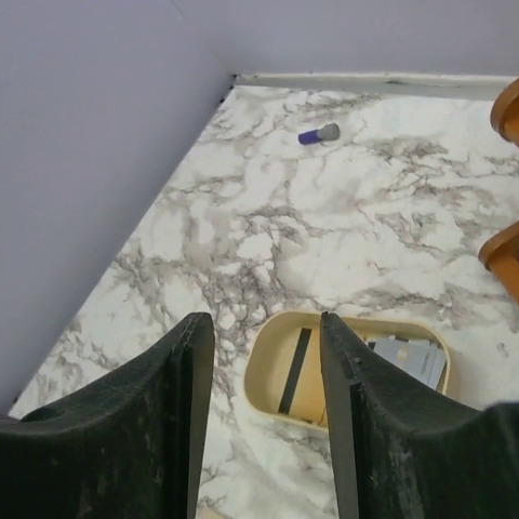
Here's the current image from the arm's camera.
To sit in the horizontal centre of the image, should the whitish card move right or left?
left

Is a 0.2 m forward movement of the gripper going to overshoot the whitish card with the fingertips?
yes

